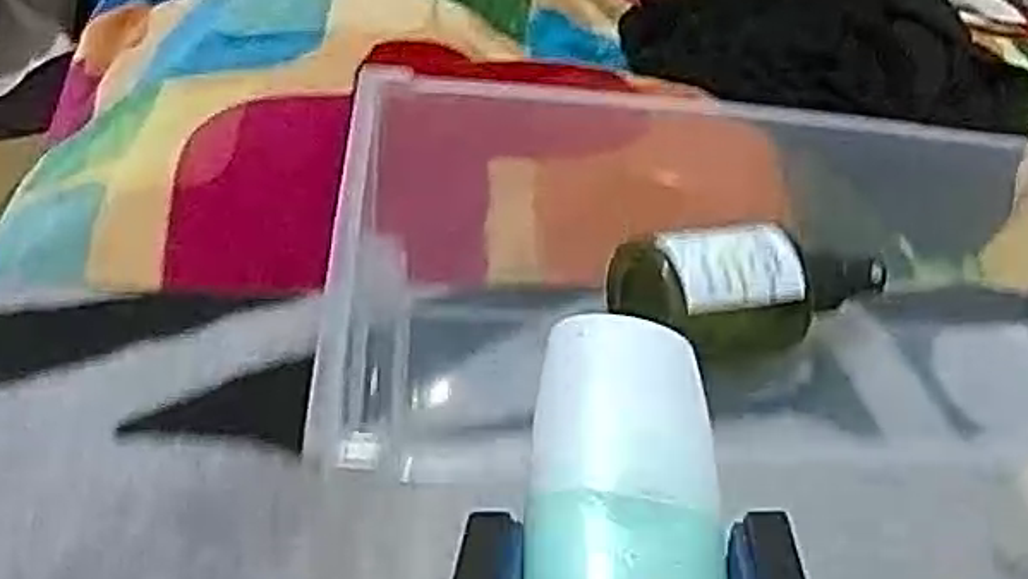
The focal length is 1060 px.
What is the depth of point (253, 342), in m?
0.30
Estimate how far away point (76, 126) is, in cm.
65.3
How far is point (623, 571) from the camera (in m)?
0.11
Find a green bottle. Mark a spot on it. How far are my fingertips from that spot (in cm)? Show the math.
Where the fingertips would meet: at (632, 554), depth ≈ 13.1 cm
Green bottle: at (742, 292), depth ≈ 30.7 cm
Ahead = object depth − fingertip depth = 30.7 − 13.1 = 17.6 cm
Right of the fingertips ≈ 3.2 cm
Down from the fingertips ≈ -3.1 cm
Straight-line distance = √(ahead² + right² + down²) = √(17.6² + 3.2² + (-3.1)²) = 18.2 cm
